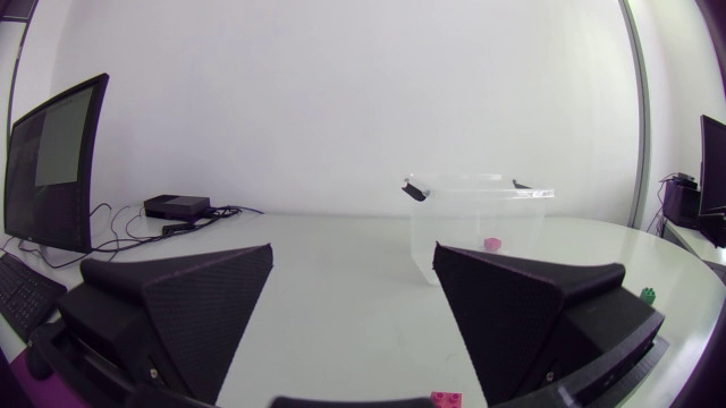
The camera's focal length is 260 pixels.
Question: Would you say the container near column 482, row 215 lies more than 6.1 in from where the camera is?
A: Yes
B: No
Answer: A: Yes

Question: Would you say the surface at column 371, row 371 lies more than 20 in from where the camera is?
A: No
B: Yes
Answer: A: No

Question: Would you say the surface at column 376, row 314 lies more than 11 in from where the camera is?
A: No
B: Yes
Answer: B: Yes

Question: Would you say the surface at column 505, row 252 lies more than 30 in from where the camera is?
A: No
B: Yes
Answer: A: No

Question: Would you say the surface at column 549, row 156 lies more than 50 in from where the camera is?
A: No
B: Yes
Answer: A: No

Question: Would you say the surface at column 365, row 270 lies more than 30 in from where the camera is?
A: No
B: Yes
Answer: A: No

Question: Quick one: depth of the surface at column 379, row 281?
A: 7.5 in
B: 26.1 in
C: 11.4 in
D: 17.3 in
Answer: D: 17.3 in

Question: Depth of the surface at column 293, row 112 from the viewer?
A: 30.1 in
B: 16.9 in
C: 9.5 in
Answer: A: 30.1 in

